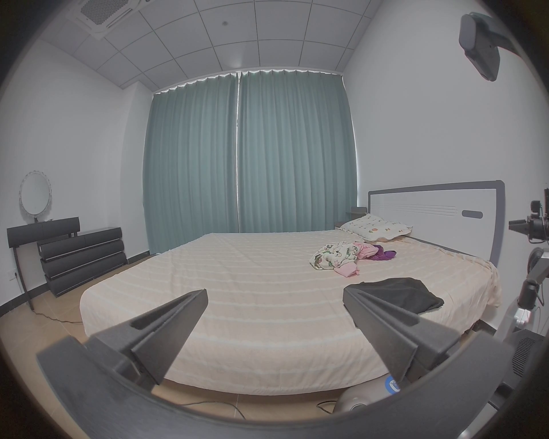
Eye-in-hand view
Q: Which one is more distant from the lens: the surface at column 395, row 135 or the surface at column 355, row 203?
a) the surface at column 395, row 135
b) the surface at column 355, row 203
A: b) the surface at column 355, row 203
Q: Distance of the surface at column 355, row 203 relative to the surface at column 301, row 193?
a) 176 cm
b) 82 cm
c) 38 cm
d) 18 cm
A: b) 82 cm
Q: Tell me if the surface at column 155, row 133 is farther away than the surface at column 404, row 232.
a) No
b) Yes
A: b) Yes
